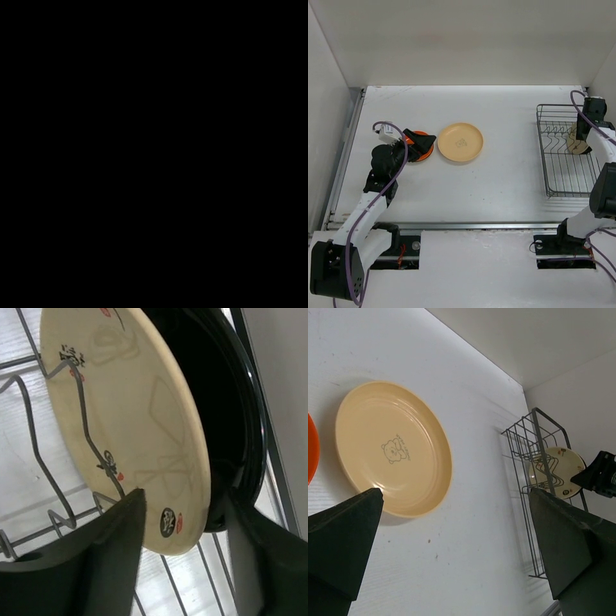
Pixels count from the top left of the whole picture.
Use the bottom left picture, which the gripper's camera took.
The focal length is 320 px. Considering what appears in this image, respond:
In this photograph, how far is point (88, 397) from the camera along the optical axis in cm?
19.8

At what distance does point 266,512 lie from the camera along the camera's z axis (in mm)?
306

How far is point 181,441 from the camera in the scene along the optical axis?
5.46 inches

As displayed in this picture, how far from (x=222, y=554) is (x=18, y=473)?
18.6cm

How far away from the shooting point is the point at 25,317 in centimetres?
22.9

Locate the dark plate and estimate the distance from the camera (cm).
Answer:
(219, 401), 13.5 cm

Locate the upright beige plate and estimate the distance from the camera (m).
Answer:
[130, 393], 0.160 m

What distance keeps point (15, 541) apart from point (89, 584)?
0.666 feet

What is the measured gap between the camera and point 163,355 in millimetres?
113

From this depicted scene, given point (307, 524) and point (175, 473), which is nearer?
point (175, 473)

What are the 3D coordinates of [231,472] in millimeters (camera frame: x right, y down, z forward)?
(35, 5, 143)

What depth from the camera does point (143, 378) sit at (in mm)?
144

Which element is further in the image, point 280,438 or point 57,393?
point 280,438

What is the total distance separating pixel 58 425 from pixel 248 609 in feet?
0.676

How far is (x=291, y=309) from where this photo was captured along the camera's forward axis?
247mm

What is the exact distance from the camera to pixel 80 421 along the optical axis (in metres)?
0.219

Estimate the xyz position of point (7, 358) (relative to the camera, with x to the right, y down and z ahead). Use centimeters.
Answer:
(-9.9, -7.0, 23.0)

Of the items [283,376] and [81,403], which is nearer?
[81,403]

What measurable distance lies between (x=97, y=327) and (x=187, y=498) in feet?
0.311
